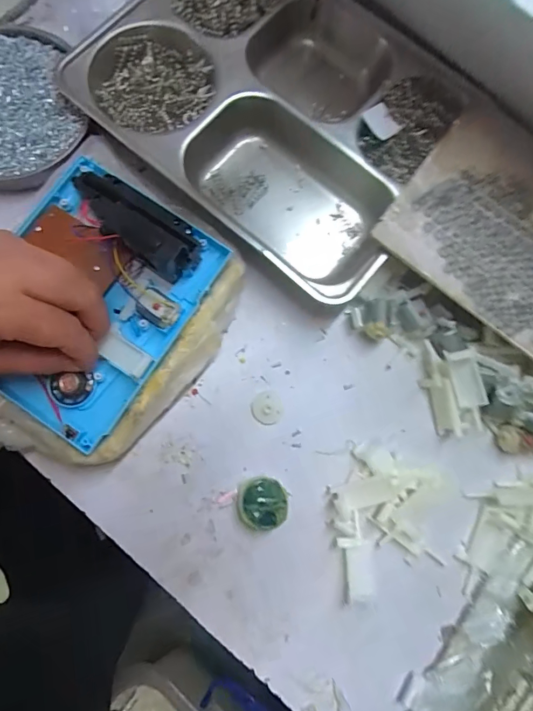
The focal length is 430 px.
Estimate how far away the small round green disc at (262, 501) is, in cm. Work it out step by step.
Endpoints: (262, 476), (262, 532)
Physical size ≈ 3.8 cm
Size in the image = 532 - 476 = 56 px
Depth = focal length * physical size / size in the image = 430 * 3.8 / 56 = 29.2 cm
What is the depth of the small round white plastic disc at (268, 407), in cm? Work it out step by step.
Endpoints: (266, 392), (266, 425)
Physical size ≈ 2.4 cm
Size in the image = 425 - 392 = 33 px
Depth = focal length * physical size / size in the image = 430 * 2.4 / 33 = 31.3 cm
